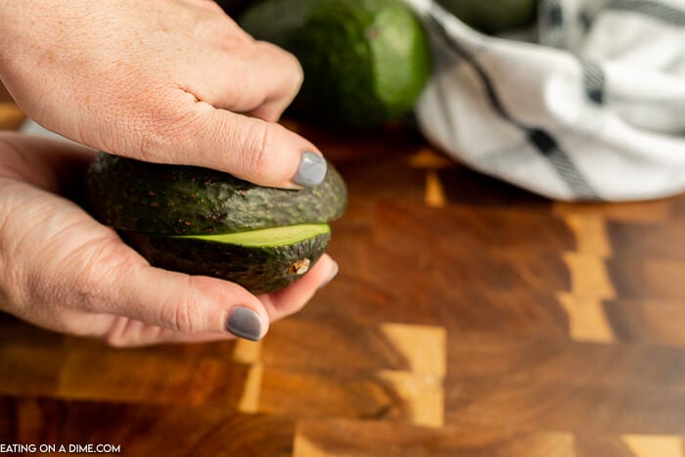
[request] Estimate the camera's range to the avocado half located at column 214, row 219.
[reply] 38.7 cm
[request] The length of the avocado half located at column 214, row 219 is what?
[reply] 9.3 cm
